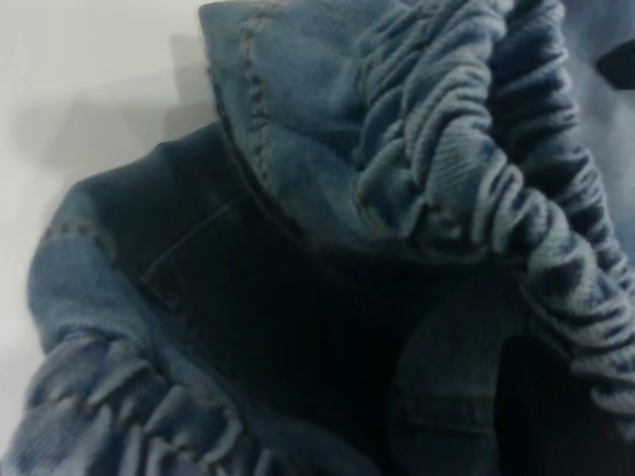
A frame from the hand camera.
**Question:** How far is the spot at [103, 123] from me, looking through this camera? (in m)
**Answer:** 0.263

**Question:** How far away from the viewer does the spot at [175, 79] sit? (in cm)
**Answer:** 27.3

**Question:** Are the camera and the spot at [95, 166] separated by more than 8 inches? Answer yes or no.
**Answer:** Yes

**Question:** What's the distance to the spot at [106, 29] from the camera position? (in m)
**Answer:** 0.263

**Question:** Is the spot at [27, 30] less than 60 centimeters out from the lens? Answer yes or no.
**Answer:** Yes

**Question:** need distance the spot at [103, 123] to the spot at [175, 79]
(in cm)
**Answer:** 3.7

